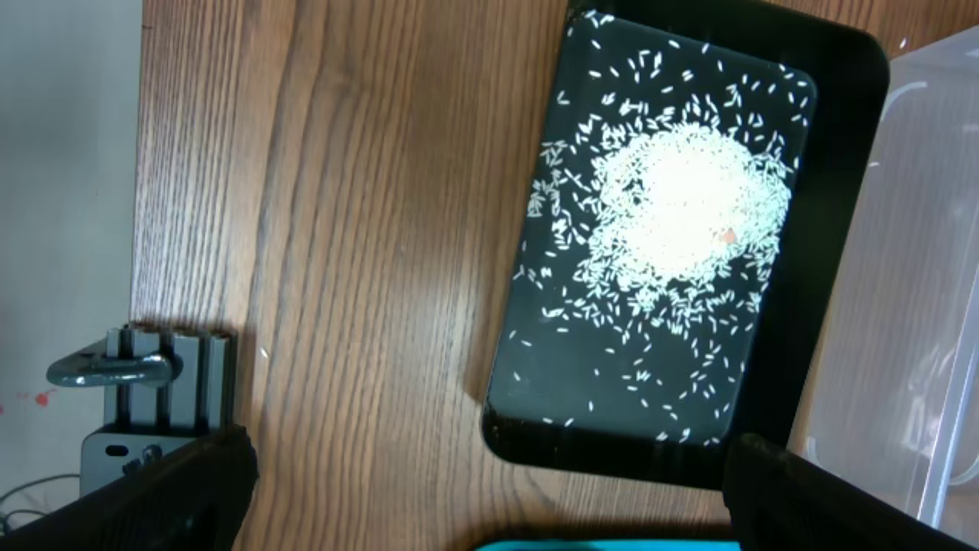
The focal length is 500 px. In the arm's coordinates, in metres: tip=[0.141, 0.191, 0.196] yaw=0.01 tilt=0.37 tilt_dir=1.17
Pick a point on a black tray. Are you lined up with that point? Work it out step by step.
Black tray: at (770, 43)
Spot straight below the gripper: (437, 291)
Gap right in the image ~ 0.191 m
Gap up in the image ~ 0.147 m
Image right, in the arm's axes = (cos(yaw), sin(yaw)) = (cos(0.01), sin(0.01)) = (1.000, 0.010)
Image up, in the arm's axes = (-sin(yaw), cos(yaw)) = (-0.010, 1.000)
Move = gap right * image right + gap up * image up = 0.191 * (1.000, 0.010) + 0.147 * (-0.010, 1.000) = (0.190, 0.149) m
Goal = tip + move = (0.141, 0.191) + (0.190, 0.149) = (0.331, 0.340) m
Length of the move = sqrt(0.190**2 + 0.149**2) = 0.241 m
Lined up (within 0.02 m)? 0.241 >= 0.02, so no
